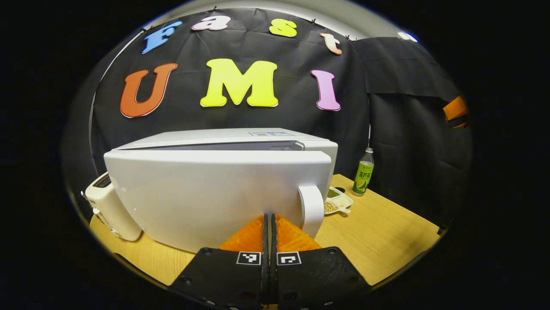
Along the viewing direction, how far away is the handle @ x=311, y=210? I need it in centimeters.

12.3 cm

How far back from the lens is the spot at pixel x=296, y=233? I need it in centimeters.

9.8 cm

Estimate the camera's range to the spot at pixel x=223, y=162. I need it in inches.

4.6 in

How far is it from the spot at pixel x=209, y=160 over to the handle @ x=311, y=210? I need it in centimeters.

11.2 cm

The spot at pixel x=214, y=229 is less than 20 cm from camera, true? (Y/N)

Y

